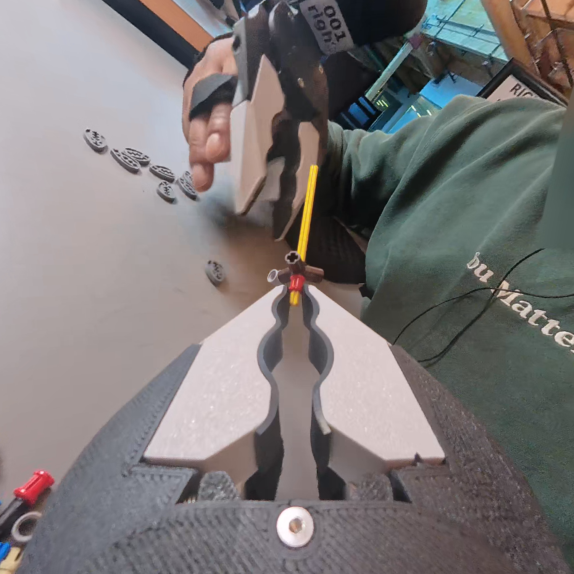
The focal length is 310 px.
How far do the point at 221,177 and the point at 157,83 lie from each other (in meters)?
0.183

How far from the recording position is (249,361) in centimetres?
8.8

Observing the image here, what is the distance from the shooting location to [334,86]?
1.163 meters

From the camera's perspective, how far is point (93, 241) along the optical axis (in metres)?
0.193

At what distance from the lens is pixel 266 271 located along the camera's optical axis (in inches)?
11.86

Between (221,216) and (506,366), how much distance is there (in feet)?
0.948

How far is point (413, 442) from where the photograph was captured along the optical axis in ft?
0.208

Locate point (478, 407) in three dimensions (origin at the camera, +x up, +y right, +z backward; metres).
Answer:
(-0.102, 0.160, -0.240)

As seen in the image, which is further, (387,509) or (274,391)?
(274,391)

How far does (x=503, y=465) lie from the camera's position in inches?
2.30

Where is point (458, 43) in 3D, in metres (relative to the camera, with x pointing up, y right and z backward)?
(3.761, 2.714, -5.145)

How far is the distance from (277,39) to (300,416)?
248 mm

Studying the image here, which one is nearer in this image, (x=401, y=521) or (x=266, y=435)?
(x=401, y=521)

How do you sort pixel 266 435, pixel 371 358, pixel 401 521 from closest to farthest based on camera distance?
pixel 401 521 < pixel 266 435 < pixel 371 358

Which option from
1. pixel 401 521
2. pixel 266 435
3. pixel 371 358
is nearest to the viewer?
pixel 401 521

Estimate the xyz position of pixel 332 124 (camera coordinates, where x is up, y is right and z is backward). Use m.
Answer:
(0.235, 0.070, -0.479)

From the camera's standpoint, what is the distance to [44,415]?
118 millimetres

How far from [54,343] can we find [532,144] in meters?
0.436

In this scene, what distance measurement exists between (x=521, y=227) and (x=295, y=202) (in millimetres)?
220

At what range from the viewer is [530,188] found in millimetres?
298

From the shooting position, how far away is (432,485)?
0.181ft

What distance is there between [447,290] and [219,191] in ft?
0.859
